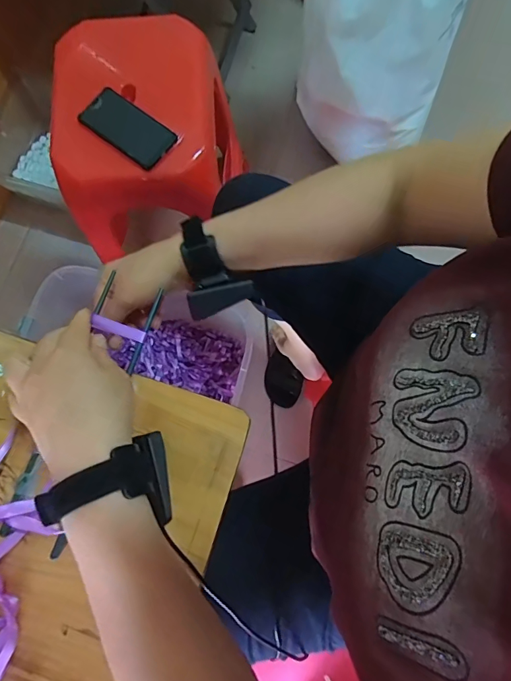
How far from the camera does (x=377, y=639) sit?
22.1cm

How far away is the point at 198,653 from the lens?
25.2 centimetres

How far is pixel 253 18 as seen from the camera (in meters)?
1.30

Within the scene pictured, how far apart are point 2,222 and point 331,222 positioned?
112.8 centimetres

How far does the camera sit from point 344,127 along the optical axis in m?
1.02

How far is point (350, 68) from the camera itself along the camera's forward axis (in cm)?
87.4

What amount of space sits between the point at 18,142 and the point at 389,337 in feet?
4.14

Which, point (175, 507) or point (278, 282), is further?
point (278, 282)

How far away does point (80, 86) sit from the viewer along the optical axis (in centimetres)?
70.6

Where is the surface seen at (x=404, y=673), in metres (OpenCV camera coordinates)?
(0.071, 0.159, 0.204)

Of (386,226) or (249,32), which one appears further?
(249,32)

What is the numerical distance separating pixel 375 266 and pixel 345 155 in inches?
29.60

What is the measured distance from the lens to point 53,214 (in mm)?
1235

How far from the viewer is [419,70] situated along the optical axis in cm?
95.5

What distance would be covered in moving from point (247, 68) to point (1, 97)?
2.436 feet

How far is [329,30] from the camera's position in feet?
2.63

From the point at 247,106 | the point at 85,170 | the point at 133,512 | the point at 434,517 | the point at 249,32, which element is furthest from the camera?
the point at 247,106

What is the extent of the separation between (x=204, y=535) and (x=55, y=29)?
129.2 centimetres

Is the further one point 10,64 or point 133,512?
point 10,64

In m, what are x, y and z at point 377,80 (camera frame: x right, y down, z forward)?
(0.262, -0.561, 0.920)

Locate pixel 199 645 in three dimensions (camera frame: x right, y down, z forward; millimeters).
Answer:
(-33, 183, 256)

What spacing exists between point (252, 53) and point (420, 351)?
145.8 centimetres

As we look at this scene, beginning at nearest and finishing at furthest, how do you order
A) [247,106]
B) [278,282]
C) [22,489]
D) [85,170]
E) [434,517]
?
[434,517], [22,489], [278,282], [85,170], [247,106]
